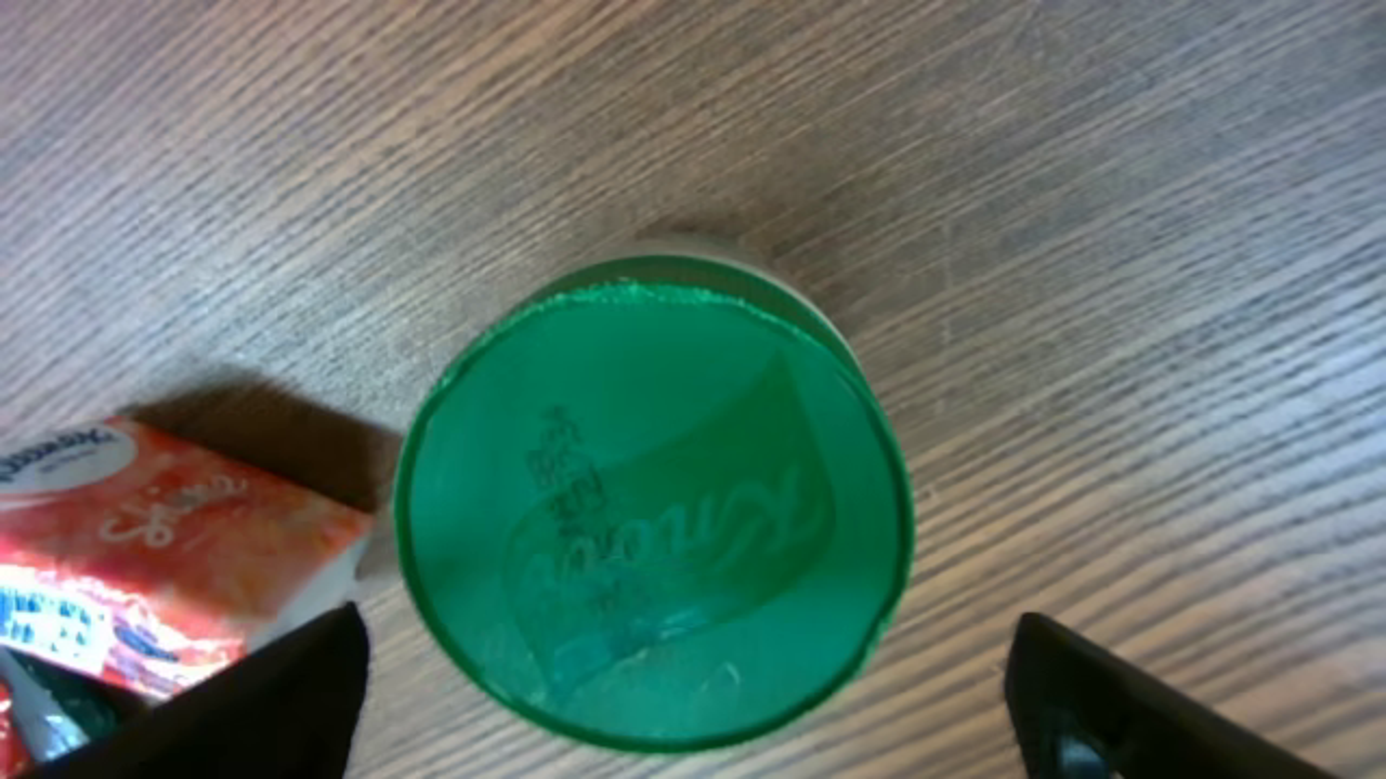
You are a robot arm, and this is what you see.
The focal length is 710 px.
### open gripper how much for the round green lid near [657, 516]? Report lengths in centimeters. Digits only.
6.6

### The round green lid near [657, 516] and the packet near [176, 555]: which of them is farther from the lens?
packet

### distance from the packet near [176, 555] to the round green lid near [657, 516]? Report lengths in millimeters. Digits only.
112

